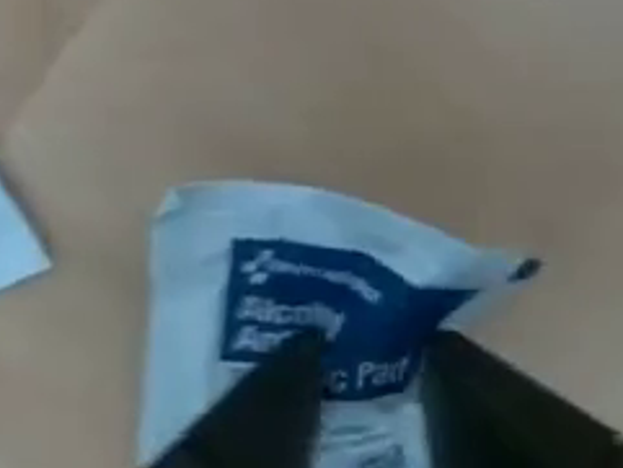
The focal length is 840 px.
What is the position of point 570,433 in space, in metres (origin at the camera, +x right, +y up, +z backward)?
(0.023, -0.018, -0.077)

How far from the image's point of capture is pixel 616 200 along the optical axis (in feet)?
0.338

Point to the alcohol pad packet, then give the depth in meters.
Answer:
(358, 327), 0.106 meters

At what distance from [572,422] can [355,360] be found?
0.035 metres

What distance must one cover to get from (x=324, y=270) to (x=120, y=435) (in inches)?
1.44

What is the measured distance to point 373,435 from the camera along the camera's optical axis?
0.112 metres

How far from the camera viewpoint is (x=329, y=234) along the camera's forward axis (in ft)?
0.336

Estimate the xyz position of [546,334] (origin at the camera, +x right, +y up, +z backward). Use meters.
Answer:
(0.030, -0.013, -0.109)

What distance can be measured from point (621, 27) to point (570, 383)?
0.150 feet

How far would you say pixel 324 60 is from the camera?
9.7cm

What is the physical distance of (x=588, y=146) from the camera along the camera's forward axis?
0.101 m

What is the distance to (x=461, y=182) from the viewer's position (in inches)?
4.01

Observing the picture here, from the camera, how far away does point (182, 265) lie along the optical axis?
0.342 feet

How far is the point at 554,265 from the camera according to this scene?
0.106 meters

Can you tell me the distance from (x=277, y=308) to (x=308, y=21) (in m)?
0.035
